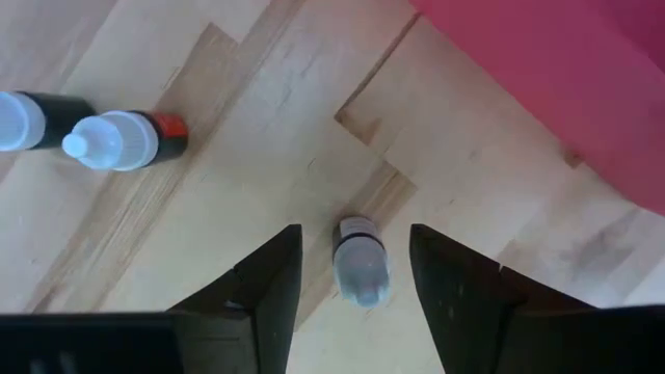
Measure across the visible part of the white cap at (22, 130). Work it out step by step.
Actual size ~ 1.6 cm
Endpoints: (22, 95), (22, 149)
Apparent size = 149 - 95 = 54 px
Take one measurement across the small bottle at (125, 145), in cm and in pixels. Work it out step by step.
Actual size ~ 1.8 cm
Endpoints: (125, 111), (125, 170)
Apparent size = 170 - 111 = 59 px
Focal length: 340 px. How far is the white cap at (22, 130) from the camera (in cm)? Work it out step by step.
Distance from the camera = focal length * actual size / apparent size = 340 * 1.6 / 54 = 10.1 cm
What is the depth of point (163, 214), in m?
0.14
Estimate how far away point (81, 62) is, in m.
0.12
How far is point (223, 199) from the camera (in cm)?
13.4
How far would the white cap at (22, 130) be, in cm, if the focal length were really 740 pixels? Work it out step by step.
Distance from the camera = focal length * actual size / apparent size = 740 * 1.6 / 54 = 21.9 cm
